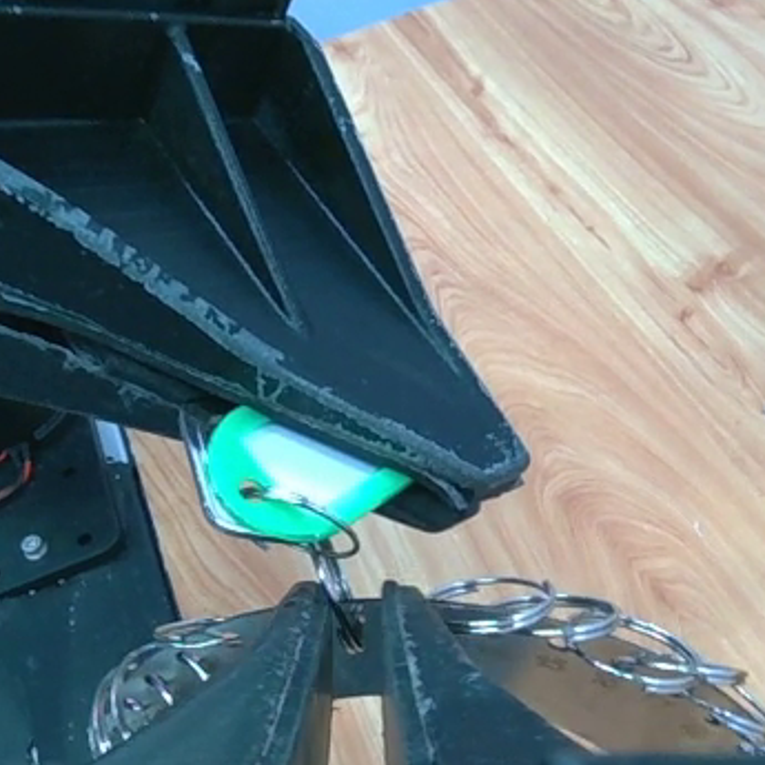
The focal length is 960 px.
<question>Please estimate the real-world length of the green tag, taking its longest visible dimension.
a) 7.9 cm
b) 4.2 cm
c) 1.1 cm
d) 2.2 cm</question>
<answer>d)</answer>
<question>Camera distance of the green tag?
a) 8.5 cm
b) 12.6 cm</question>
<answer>b)</answer>
